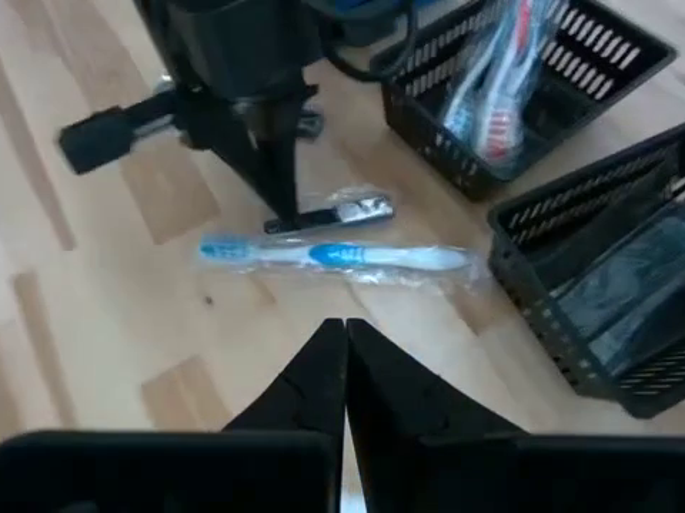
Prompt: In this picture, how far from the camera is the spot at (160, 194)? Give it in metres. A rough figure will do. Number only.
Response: 0.29

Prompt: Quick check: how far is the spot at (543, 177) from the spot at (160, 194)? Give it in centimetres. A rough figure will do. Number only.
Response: 25

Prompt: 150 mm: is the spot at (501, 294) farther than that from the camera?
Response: Yes

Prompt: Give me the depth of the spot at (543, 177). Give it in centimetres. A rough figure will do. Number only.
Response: 32

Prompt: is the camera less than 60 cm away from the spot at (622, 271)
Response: Yes

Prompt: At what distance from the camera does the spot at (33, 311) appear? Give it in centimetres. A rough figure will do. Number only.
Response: 25

